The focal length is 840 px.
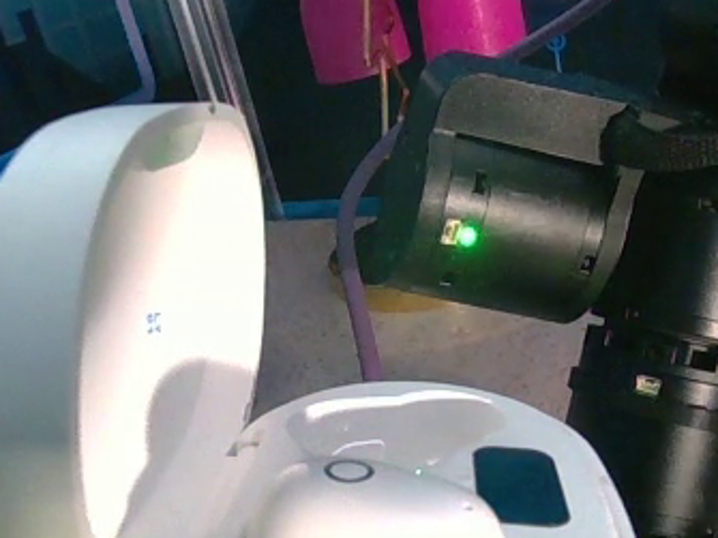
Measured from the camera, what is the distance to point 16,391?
2.42 inches

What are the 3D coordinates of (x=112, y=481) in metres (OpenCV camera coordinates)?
(-0.026, 0.022, 0.088)

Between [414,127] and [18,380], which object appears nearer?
[18,380]

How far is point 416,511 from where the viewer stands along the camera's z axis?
0.07m

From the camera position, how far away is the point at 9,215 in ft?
0.22

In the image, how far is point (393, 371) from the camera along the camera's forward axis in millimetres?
539

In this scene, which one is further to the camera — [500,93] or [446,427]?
[500,93]

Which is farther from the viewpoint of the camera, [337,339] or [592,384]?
[337,339]

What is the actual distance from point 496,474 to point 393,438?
16mm

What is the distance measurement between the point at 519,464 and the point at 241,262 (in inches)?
1.82

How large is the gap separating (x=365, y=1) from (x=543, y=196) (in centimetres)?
45.6

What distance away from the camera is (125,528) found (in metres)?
0.09

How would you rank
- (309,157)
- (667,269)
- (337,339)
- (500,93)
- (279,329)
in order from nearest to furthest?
(500,93)
(667,269)
(337,339)
(279,329)
(309,157)

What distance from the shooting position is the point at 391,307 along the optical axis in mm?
614

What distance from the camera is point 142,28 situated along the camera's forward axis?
79.7 cm

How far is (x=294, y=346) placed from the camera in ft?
1.98

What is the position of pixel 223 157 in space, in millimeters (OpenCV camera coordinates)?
(-16, -13, 102)

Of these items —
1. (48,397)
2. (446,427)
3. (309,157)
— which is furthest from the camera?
(309,157)

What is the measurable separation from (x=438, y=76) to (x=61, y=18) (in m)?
0.58

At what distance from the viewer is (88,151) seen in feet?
0.23

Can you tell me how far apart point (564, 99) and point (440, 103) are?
33 mm

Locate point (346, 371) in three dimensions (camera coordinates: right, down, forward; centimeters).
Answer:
(-0.8, 6.8, 55.3)

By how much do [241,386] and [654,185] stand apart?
17.1 centimetres
